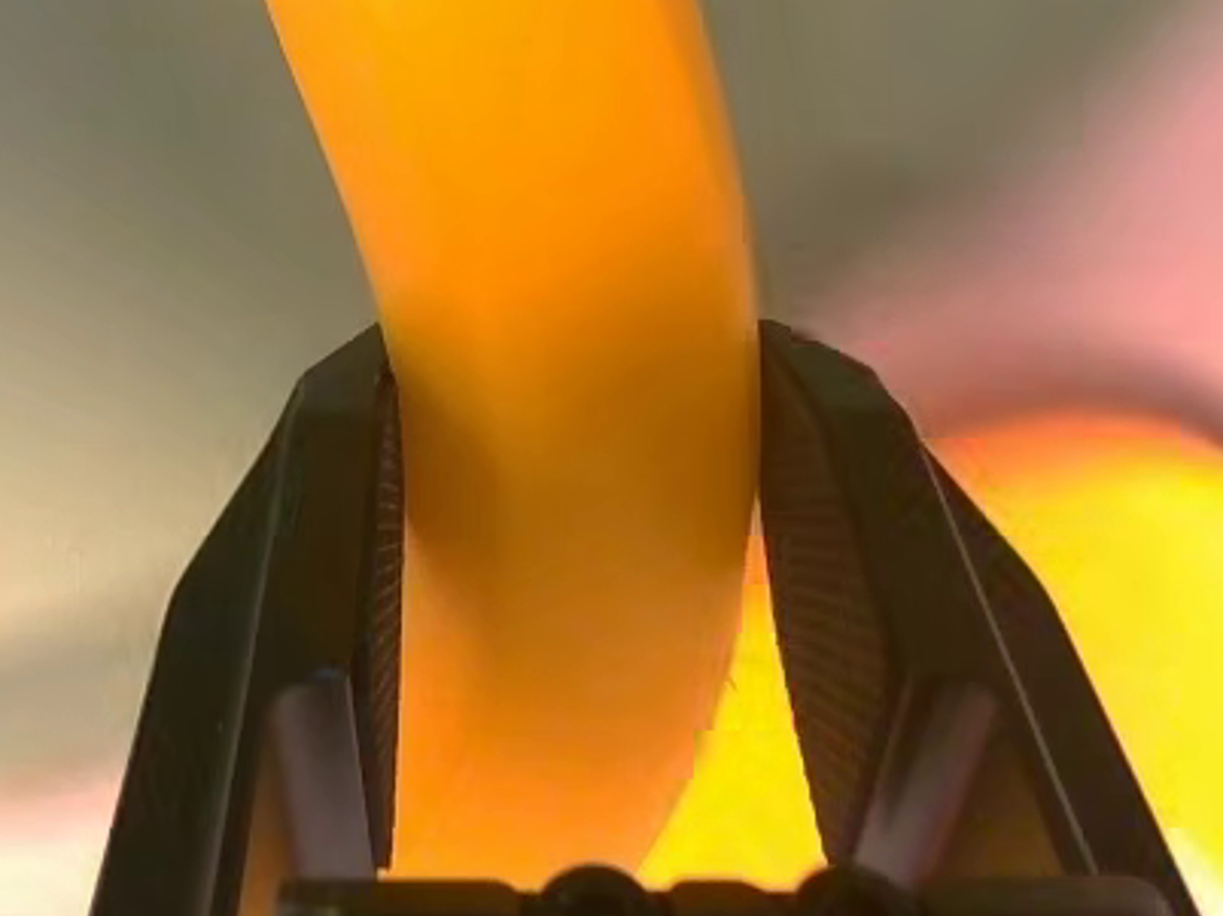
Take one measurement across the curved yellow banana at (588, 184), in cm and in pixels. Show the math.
Physical size ≈ 3.4 cm
Edge pixels: (354, 224), (732, 161)
Size in the image = √((732 - 354)² + (224 - 161)²) = 383 px
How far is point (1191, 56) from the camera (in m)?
0.18
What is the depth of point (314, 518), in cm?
9.4
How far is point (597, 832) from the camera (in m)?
0.13
